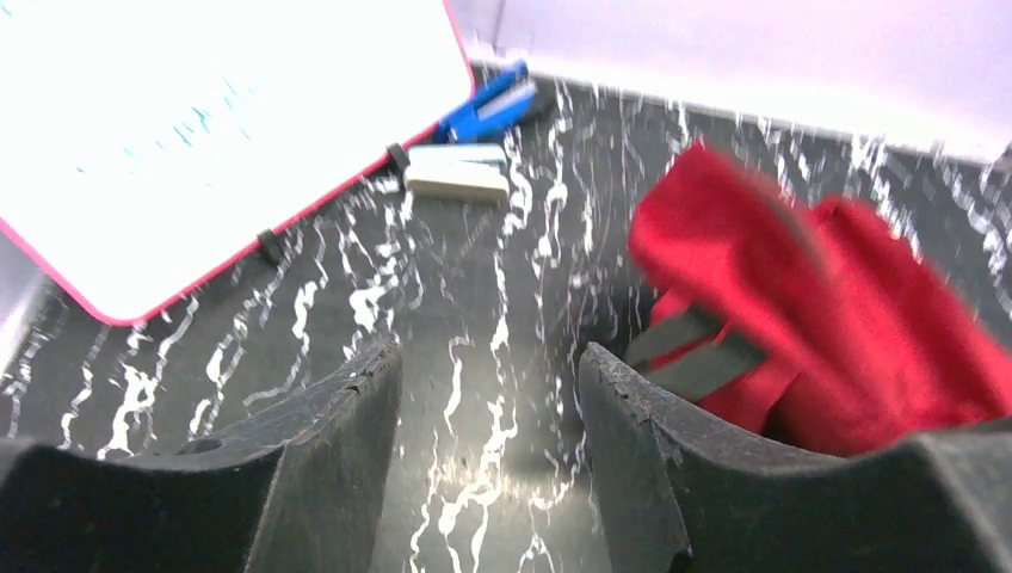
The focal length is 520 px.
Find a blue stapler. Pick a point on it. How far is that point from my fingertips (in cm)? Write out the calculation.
Where the fingertips would meet: at (488, 353), depth ≈ 14.9 cm
Blue stapler: at (507, 102), depth ≈ 57.7 cm
Forward = object depth − fingertip depth = 57.7 − 14.9 = 42.8 cm
Right of the fingertips ≈ 1.5 cm
Down from the fingertips ≈ -23.0 cm
Straight-line distance = √(forward² + right² + down²) = √(42.8² + 1.5² + (-23.0)²) = 48.6 cm
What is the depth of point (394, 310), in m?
0.47
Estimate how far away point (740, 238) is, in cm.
31.7
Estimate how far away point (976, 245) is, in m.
0.64
